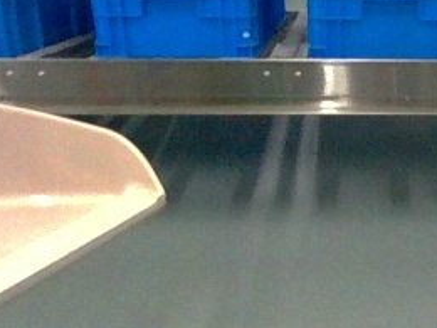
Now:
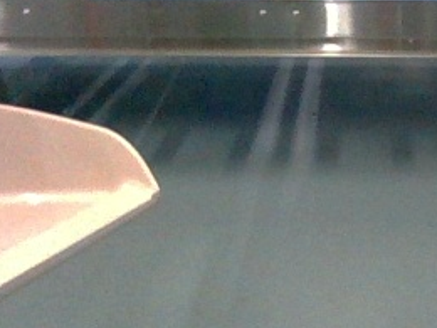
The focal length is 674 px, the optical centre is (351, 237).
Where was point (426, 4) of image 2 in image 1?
[421, 64]
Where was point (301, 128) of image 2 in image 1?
[302, 168]
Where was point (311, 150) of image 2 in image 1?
[312, 191]
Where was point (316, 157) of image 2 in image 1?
[317, 198]
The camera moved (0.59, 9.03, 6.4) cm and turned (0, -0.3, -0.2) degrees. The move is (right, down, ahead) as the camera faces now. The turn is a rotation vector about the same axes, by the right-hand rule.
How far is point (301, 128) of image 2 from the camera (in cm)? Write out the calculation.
In image 1: (302, 168)
Lens distortion: small
Without the rotation = (302, 168) rotated by (0, 0.3, 0.2) degrees = (306, 168)
Shift in y = 168 − 128 = 40 px
Pixels from centre = 168 − 237 = -69 px
Depth = (focal length × move down − pixels from centre × move ahead) / shift = (674 × 9.03 − (-69) × 6.4) / 40 = (6086.22 − (-441.6)) / 40 = 6527.82 / 40 = 163.2 cm
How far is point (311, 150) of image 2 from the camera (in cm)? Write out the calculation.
In image 1: (312, 191)
Lens distortion: small
Without the rotation = (312, 191) rotated by (0, 0.3, 0.2) degrees = (316, 191)
Shift in y = 191 − 150 = 41 px
Pixels from centre = 191 − 237 = -46 px
Depth = (focal length × move down − pixels from centre × move ahead) / shift = (674 × 9.03 − (-46) × 6.4) / 41 = (6086.22 − (-294.4)) / 41 = 6380.62 / 41 = 155.6 cm
